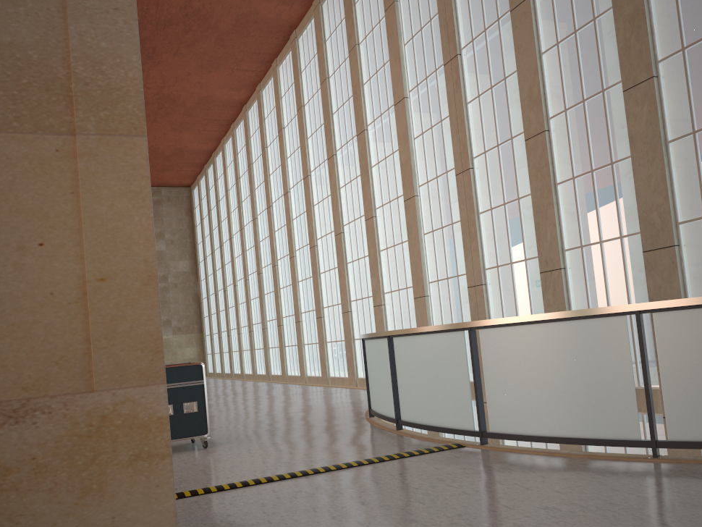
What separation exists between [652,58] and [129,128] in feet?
38.7

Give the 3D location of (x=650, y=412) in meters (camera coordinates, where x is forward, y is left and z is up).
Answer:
(7.16, -3.38, -1.69)

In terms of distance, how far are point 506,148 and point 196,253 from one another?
1782 inches

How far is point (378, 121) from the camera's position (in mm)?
25085

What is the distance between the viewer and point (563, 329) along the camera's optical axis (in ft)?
26.0

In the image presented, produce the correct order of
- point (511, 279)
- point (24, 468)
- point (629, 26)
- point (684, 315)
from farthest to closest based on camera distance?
point (511, 279) > point (629, 26) > point (684, 315) > point (24, 468)

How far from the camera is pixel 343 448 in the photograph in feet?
32.3

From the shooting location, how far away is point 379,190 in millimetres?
25174

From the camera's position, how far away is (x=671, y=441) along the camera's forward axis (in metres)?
7.02

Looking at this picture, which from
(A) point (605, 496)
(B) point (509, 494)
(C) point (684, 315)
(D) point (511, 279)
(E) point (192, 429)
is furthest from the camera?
(D) point (511, 279)

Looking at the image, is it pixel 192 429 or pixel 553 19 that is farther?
pixel 553 19

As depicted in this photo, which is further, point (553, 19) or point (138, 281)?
point (553, 19)

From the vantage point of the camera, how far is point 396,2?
76.4 feet

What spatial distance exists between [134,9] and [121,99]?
0.81m

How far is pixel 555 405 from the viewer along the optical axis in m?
7.98

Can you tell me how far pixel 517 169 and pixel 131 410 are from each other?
14.5 m

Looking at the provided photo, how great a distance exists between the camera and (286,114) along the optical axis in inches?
1374

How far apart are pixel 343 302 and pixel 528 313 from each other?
483 inches

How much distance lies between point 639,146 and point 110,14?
38.1 ft

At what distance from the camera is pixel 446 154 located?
68.3ft

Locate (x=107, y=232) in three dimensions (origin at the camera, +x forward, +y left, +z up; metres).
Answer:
(5.18, 1.97, 0.25)

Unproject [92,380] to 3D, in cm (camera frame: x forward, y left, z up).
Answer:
(499, 204, -92)
